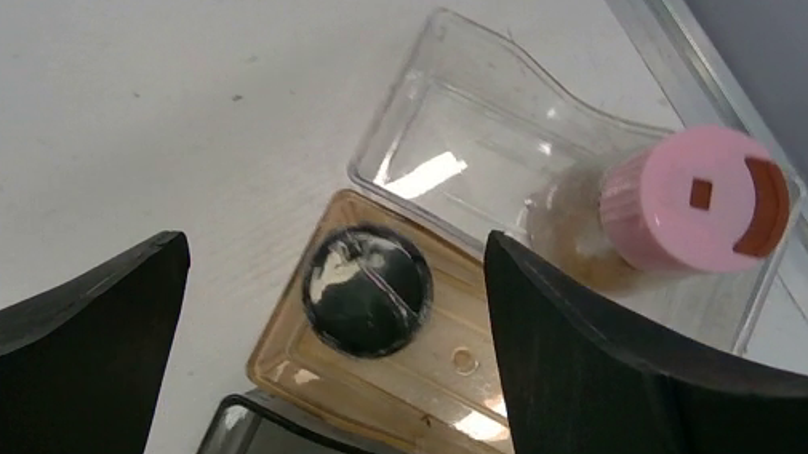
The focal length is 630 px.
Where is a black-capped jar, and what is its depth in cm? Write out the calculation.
Position in the image: (370, 291)
Opposite edges: (339, 348), (396, 234)
Size in pixels = √((396 - 339)² + (348 - 234)²) = 127 px
Real size ≈ 3.9 cm
Depth = focal length × real size / size in pixels = 630 × 3.9 / 127 = 19.3 cm
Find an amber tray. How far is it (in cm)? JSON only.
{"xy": [487, 403], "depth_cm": 28.6}
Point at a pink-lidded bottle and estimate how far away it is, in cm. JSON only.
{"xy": [696, 200], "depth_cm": 19.1}
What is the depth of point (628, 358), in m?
0.08
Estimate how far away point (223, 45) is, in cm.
32.2
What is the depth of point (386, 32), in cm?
32.1
